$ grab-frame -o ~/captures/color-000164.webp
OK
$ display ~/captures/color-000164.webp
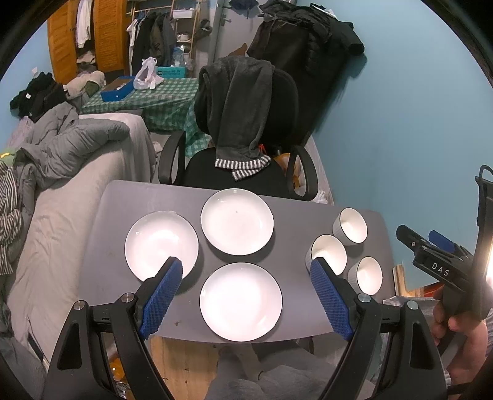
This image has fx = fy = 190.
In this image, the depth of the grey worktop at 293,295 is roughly 405 mm.
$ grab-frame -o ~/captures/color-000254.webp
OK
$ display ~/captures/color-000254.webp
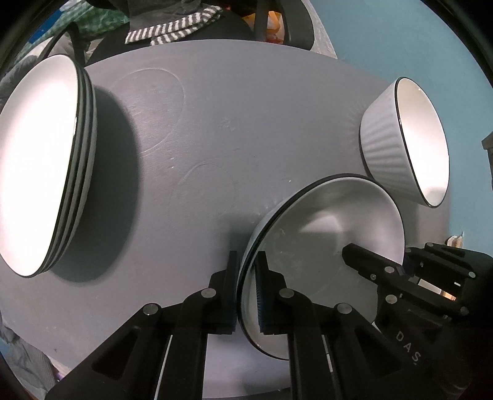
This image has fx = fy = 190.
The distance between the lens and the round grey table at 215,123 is 123 mm.
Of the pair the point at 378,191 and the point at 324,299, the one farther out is the point at 324,299.
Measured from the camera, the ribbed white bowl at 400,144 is 84 mm away.
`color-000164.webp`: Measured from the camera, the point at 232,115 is 738 mm away.
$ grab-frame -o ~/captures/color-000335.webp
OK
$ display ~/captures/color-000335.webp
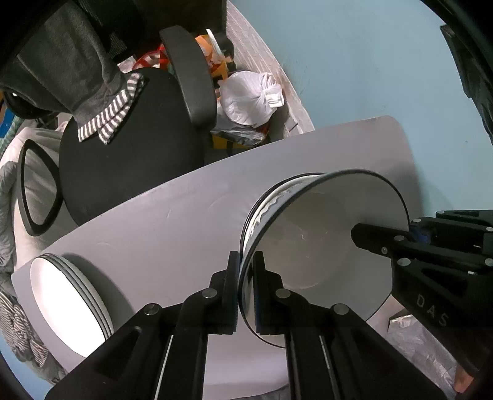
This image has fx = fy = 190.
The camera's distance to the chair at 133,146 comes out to 386 mm.
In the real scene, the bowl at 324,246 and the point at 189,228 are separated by 130 mm, point to point.
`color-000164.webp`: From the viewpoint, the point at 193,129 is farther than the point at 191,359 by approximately 656 mm.
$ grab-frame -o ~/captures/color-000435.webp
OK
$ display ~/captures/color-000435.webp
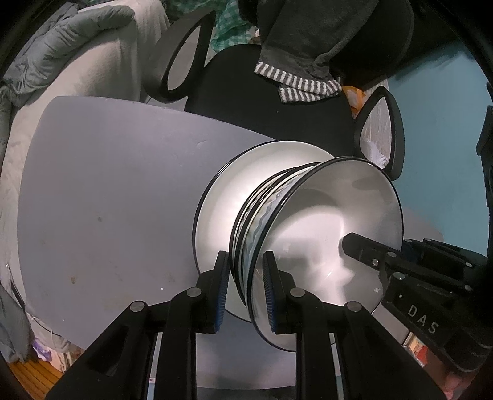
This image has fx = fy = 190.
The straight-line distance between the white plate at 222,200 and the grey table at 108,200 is 132 mm.
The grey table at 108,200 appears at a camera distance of 165 mm.
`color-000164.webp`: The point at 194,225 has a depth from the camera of 446 mm.
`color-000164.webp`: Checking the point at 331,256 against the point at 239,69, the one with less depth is the point at 331,256.
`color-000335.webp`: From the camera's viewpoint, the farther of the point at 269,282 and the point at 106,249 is the point at 106,249.
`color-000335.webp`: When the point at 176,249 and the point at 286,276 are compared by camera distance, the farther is the point at 176,249.
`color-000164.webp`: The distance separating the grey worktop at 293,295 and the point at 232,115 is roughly 706 mm.
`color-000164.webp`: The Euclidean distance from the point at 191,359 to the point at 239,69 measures 1372 mm.
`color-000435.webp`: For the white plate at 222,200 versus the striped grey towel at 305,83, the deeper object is the striped grey towel.
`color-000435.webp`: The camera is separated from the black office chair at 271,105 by 426 mm.
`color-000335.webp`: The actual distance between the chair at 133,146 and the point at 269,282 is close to 451 mm.
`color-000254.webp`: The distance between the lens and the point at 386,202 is 96 mm.
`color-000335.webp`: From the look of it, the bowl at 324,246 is 140 mm from the camera.
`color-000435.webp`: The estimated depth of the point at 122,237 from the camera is 170 mm.
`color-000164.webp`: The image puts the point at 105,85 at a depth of 1360 mm.
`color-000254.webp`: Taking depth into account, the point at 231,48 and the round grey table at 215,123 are 77 mm apart.
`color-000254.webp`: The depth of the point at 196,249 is 128 mm.
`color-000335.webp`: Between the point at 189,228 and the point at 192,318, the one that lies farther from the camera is the point at 189,228.
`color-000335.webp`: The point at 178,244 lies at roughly 189 mm from the camera.
